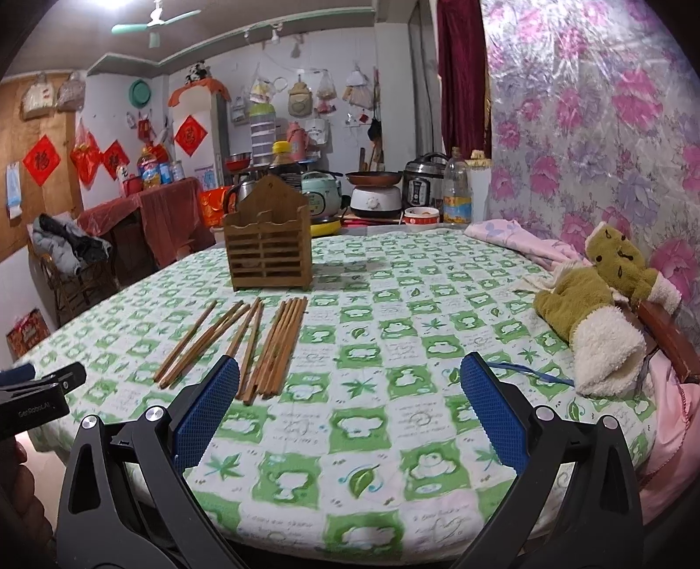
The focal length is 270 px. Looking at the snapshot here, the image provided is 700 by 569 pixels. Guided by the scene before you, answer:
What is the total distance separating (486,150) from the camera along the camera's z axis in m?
0.733

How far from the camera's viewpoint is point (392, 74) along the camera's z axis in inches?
74.65

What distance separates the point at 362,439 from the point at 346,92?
2782mm

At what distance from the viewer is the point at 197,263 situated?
665 mm

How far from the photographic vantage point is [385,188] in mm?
1079

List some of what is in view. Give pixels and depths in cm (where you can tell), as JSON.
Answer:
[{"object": "bottle", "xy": [458, 192], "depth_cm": 84.3}, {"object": "green plush toy", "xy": [609, 301]}, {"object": "bowl", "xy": [420, 216], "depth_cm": 83.0}]

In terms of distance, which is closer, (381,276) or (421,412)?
(421,412)

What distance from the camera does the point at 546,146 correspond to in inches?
18.21

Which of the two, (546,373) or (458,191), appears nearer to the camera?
(546,373)

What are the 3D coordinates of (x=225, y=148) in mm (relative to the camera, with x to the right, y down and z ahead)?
(-1312, -1422, 2365)

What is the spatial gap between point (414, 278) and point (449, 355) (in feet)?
0.726

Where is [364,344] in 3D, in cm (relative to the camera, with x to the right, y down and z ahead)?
(1.7, 6.7, 29.5)

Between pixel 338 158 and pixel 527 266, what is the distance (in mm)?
2392

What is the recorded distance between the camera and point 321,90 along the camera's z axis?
2.149 meters

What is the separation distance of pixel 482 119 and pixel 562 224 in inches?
18.11

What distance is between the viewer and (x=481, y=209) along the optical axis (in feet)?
3.058

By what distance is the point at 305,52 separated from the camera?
194.6 cm

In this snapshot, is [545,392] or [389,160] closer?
[545,392]
